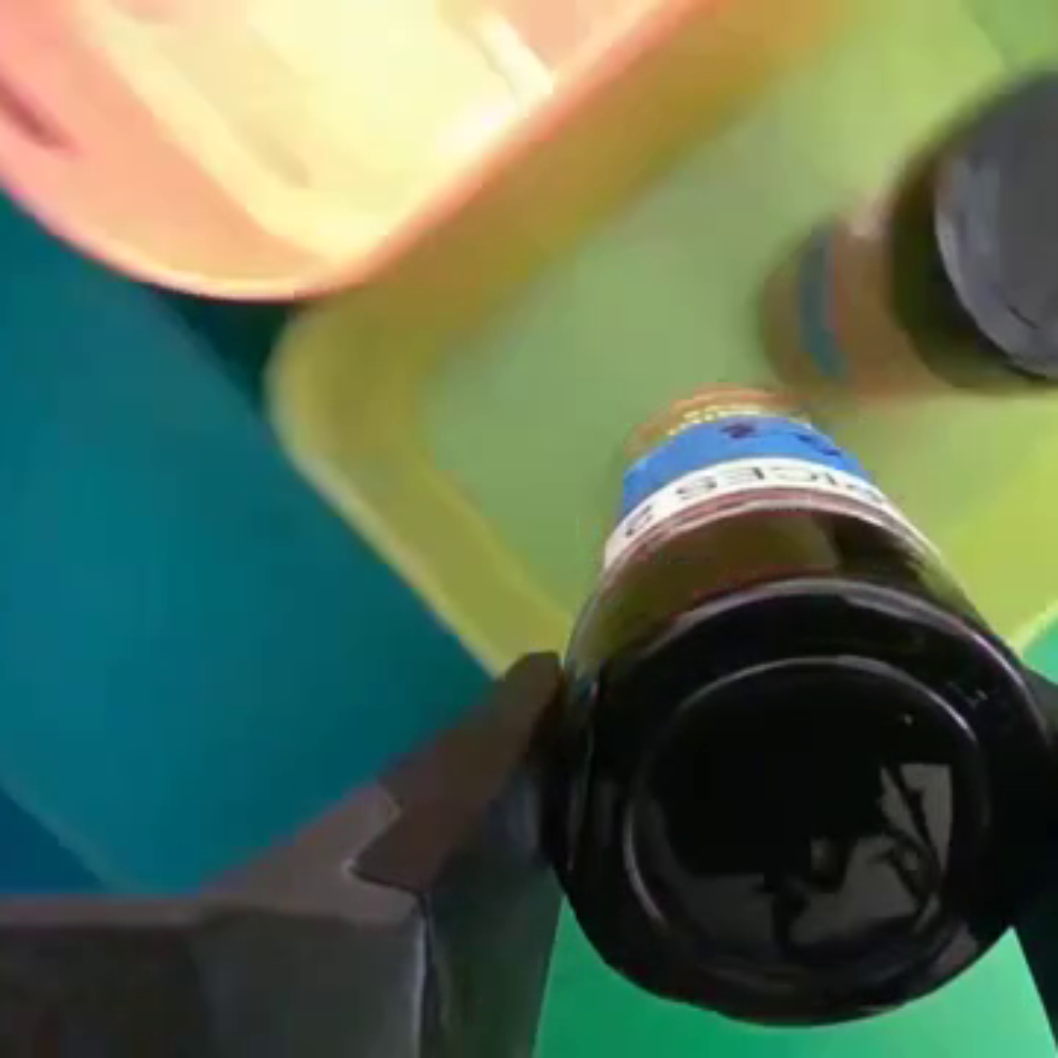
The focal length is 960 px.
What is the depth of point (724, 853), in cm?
7.7
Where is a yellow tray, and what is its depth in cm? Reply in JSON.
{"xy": [471, 377], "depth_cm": 22.3}
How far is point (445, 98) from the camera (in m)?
0.213
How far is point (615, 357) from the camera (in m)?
0.226
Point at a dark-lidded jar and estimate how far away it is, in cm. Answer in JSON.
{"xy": [1012, 277], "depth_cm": 12.5}
